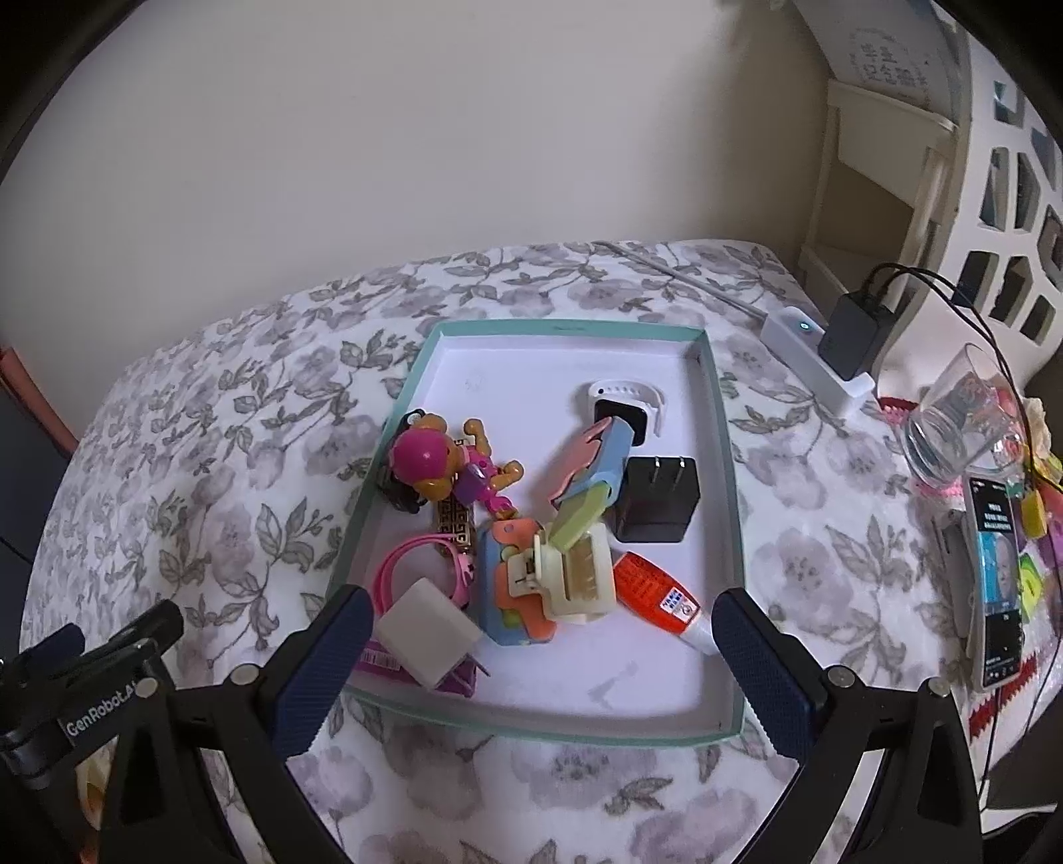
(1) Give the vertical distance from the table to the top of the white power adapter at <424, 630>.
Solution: 0.048 m
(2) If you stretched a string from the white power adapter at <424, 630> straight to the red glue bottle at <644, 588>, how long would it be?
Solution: 0.114 m
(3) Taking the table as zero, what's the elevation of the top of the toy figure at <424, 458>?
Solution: 0.067 m
